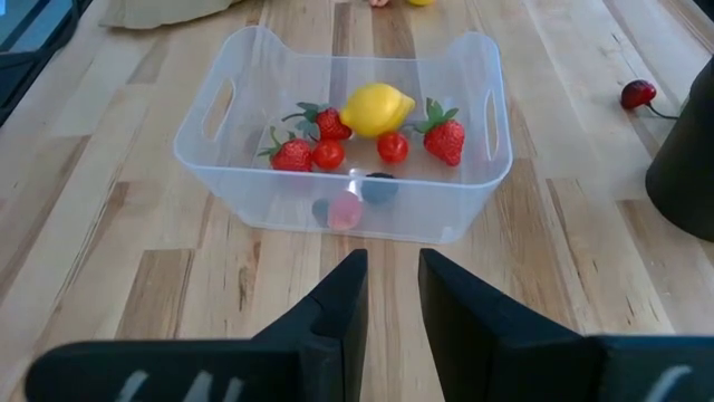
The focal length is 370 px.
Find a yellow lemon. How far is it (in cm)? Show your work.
Location: (377, 108)
Edges: (358, 135), (393, 86)
Size in pixels = sqrt((393 - 358)^2 + (135 - 86)^2) = 60 px
Real size ≈ 4.7 cm
Distance = focal length * real size / size in pixels = 370 * 4.7 / 60 = 29.0 cm
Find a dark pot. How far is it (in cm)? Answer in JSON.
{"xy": [686, 178], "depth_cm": 24.3}
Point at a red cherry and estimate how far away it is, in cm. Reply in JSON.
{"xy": [639, 94], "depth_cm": 31.5}
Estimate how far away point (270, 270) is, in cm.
25.5
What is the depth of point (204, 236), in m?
0.272
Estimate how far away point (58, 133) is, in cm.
33.3
